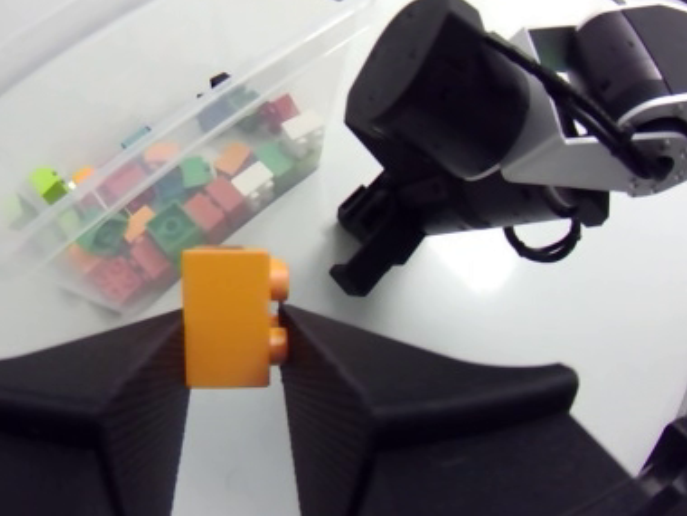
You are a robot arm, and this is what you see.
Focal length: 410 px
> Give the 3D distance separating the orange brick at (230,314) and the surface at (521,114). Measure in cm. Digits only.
14.4
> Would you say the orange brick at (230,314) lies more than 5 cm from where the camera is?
yes
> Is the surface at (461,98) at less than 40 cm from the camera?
yes
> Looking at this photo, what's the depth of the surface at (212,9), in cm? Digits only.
31.1
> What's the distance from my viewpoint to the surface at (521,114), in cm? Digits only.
16.0
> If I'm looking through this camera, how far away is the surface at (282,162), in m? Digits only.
0.311
